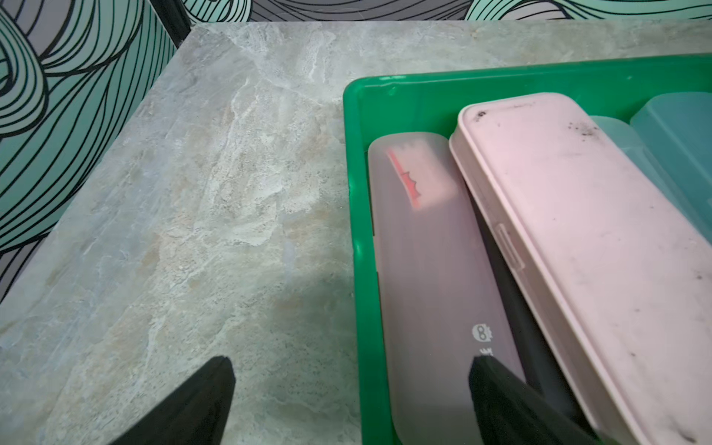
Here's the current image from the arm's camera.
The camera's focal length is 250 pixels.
Along the camera's viewing axis, the point at (466,46) is 33.4 cm out.
Along the camera's viewing axis, the point at (576,326) is 12.0 cm out.
Along the camera's viewing axis, the point at (148,245) is 20.6 cm out.
Along the camera's viewing axis, the point at (390,251) is 16.9 cm out.
Along the camera's viewing axis, the point at (185,129) is 27.2 cm out.
Along the camera's viewing axis, the point at (78,74) is 27.8 cm out.
The depth of the point at (184,218) is 21.7 cm.
